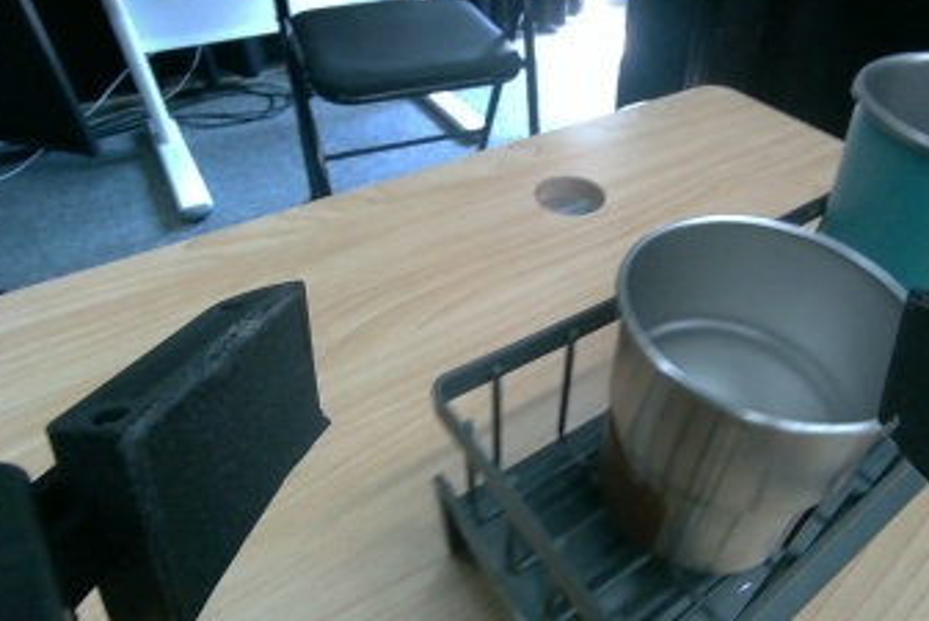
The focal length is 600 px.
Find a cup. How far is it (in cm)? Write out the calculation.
Position in the image: (759, 310)
Edge pixels: (713, 570), (771, 221)
Size in pixels = sqrt((771 - 713)^2 + (570 - 221)^2) = 354 px
Real size ≈ 10.5 cm
Depth = focal length * real size / size in pixels = 600 * 10.5 / 354 = 17.8 cm
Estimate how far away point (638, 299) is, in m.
0.178
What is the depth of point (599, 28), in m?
2.401
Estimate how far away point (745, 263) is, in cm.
18.7
